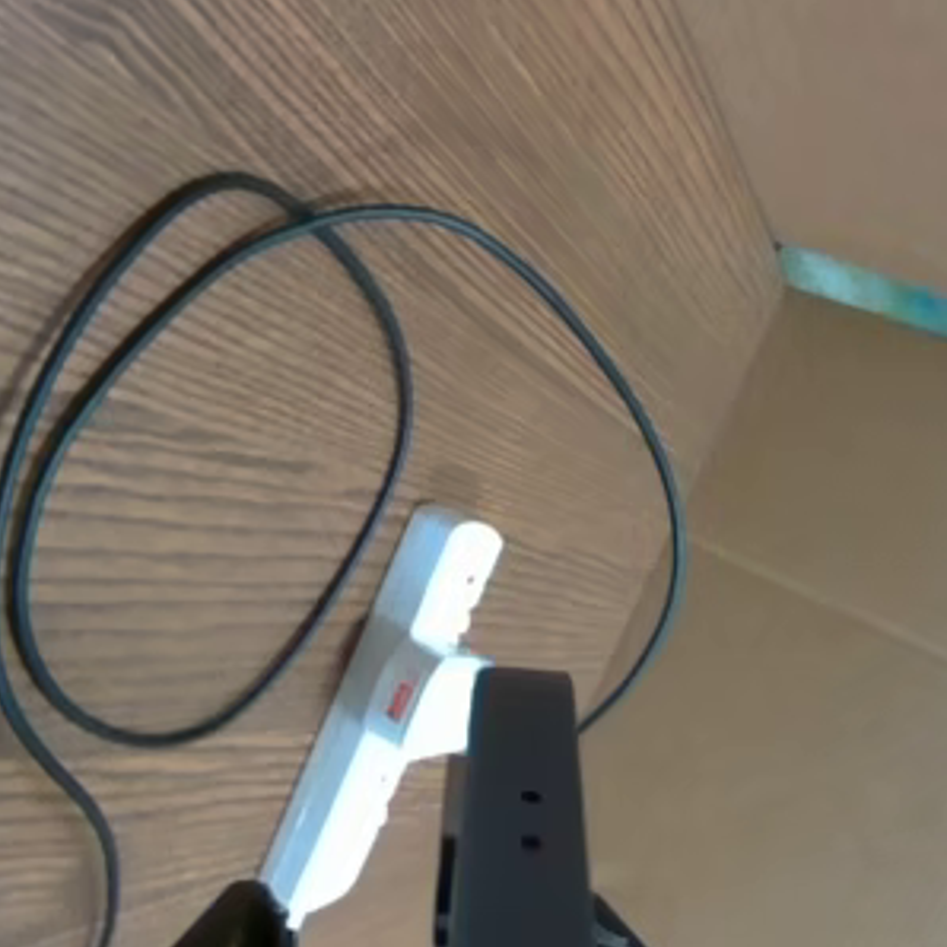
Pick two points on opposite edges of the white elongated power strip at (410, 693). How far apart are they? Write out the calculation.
Actual size ≈ 20.7 cm
Endpoints: (321, 906), (482, 523)
Size in pixels = sqrt((482 - 321)^2 + (906 - 523)^2) = 415 px
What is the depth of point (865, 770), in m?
0.740
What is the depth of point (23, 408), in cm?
27.2
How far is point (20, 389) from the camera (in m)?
0.275
